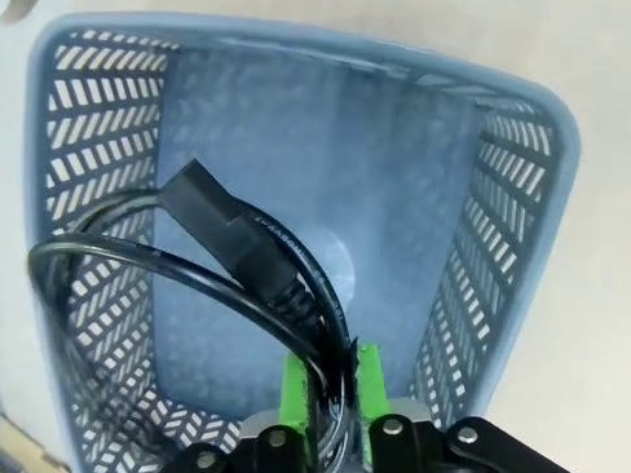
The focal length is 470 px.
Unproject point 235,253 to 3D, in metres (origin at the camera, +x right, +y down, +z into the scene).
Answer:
(-0.022, 0.005, 0.129)

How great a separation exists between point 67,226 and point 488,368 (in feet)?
0.70

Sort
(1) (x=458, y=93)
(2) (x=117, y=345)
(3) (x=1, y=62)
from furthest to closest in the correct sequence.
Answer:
(3) (x=1, y=62) > (2) (x=117, y=345) > (1) (x=458, y=93)

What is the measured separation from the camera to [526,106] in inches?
6.41

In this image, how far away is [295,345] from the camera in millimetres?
134

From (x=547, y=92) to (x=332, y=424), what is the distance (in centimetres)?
13.2

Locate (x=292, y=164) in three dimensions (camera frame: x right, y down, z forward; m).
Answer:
(-0.014, -0.045, 0.294)

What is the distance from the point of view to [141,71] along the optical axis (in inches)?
9.93

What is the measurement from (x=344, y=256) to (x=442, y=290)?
0.07 metres

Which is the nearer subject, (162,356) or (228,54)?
(228,54)

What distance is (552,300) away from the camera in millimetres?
300

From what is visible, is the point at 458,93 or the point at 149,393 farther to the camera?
the point at 149,393

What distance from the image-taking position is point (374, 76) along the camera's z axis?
26.7 centimetres

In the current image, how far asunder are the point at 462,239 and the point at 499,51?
0.388ft

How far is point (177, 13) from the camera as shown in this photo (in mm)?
152

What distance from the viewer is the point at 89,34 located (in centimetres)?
17.6

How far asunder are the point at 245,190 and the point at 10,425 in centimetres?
230.1

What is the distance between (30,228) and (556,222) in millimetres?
226

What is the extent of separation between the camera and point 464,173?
0.913 ft

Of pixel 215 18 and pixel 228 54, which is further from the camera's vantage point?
pixel 228 54

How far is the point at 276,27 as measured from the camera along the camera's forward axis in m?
0.15

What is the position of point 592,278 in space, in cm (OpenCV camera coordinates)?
(19.5, 2.8, 29.0)

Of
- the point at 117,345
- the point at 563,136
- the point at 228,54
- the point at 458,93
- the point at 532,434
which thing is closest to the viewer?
the point at 563,136
